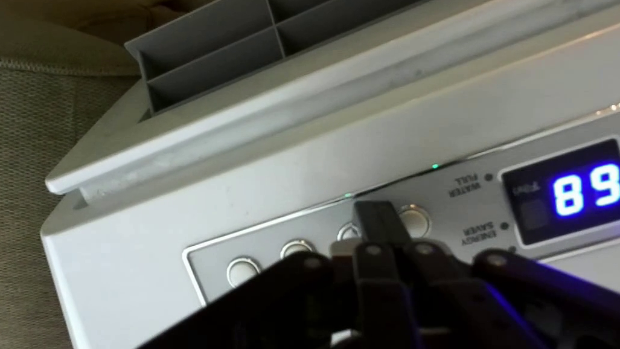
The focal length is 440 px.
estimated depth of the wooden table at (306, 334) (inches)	not found
the blue-lit display at (568, 191) camera depth (inches)	7
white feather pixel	not in frame
